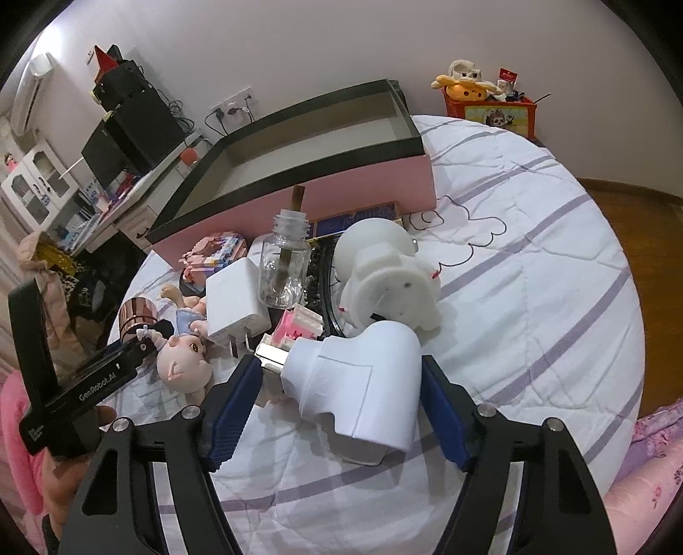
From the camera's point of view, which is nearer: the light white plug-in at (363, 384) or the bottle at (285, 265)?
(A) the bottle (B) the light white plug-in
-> (B)
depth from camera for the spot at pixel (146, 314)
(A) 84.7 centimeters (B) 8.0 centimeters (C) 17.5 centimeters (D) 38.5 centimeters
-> (C)
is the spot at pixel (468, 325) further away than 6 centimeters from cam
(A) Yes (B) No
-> (A)
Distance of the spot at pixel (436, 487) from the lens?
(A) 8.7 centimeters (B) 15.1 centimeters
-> (A)
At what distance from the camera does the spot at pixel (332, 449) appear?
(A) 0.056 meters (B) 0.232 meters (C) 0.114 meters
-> (C)
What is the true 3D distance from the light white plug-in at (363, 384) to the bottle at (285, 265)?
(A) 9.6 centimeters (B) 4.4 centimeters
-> (A)
